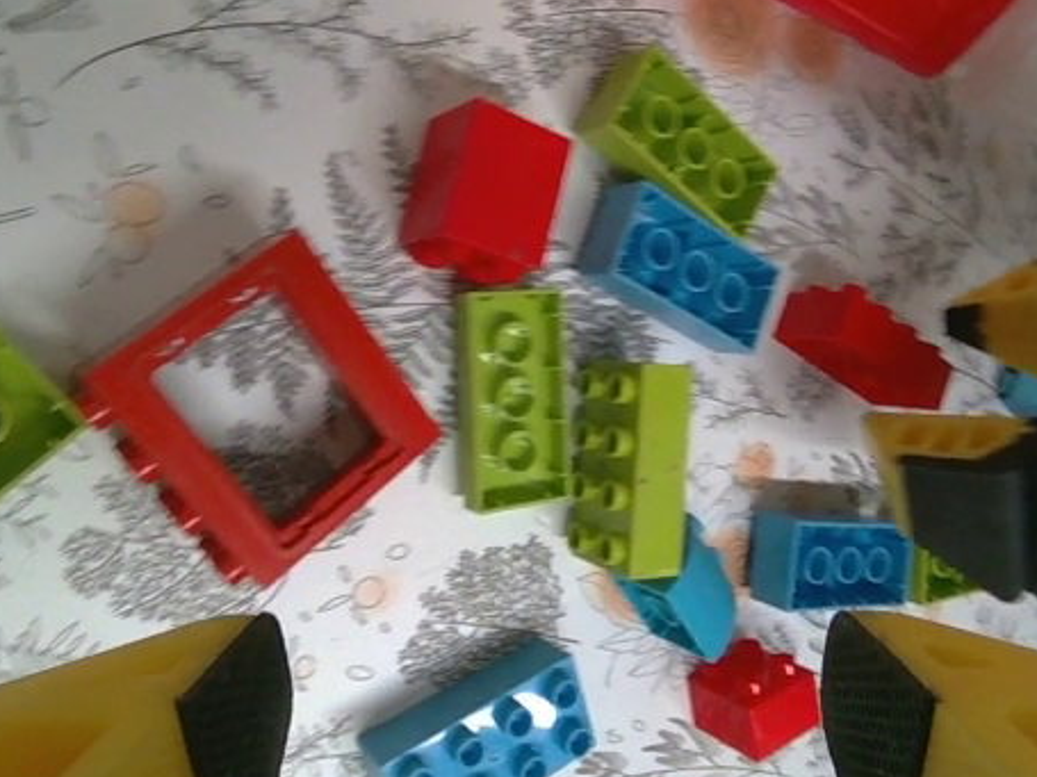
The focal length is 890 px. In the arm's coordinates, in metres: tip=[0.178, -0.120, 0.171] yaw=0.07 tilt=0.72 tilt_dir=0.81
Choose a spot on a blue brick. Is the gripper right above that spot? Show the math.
Blue brick: at (479, 743)
Where the gripper would land: (249, 488)
Error right in the image ≈ 0.064 m
Error up in the image ≈ -0.078 m
Image right, in the arm's axes = (cos(yaw), sin(yaw)) = (cos(0.07), sin(0.07)) = (0.998, 0.070)
Image up, in the arm's axes = (-sin(yaw), cos(yaw)) = (-0.070, 0.998)
Move = error right * image right + error up * image up = 0.064 * (0.998, 0.070) + (-0.078) * (-0.070, 0.998) = (0.069, -0.073) m
New position = tip + move = (0.178, -0.120) + (0.069, -0.073) = (0.247, -0.193) m
Length of the move = sqrt(0.069^2 + (-0.073)^2) = 0.100 m
Lined up (within 0.02 m)? 0.100 >= 0.02, so no
